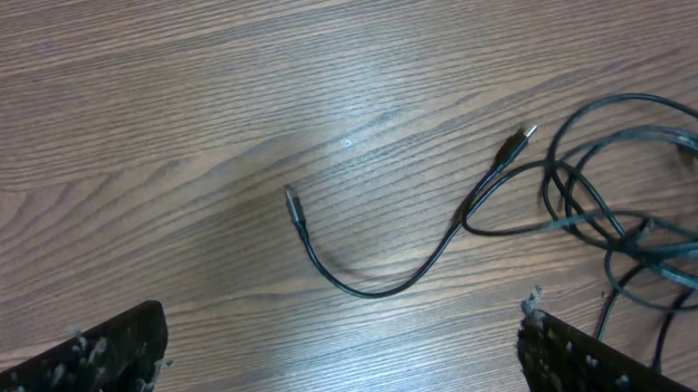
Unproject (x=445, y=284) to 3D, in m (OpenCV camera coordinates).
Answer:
(0.085, 0.079, 0.323)

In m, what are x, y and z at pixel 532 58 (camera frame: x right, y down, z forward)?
(0.158, -0.119, 0.312)

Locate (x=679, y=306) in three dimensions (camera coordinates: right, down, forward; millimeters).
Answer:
(317, 106, 346)

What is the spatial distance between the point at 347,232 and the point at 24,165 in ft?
0.866

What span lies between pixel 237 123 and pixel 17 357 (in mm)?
265

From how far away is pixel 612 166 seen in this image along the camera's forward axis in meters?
0.327

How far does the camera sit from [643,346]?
346mm

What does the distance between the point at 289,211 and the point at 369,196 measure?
68mm

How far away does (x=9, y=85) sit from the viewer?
0.277 metres

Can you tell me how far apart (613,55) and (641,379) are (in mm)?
353

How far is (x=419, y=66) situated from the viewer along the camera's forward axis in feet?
0.998

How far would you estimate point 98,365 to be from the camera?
0.070 m

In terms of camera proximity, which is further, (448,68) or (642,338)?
(642,338)

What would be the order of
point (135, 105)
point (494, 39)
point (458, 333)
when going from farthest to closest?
point (458, 333) > point (494, 39) > point (135, 105)

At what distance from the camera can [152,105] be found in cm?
28.8

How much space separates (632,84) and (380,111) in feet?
0.755

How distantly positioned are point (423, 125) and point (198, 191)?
19.6 cm

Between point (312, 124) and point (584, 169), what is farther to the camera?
point (584, 169)

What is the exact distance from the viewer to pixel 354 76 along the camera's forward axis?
0.300 metres

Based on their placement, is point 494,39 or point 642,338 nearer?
point 494,39

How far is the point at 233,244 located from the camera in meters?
0.303

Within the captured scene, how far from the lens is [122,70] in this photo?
284mm

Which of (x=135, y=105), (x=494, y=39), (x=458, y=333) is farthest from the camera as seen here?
(x=458, y=333)
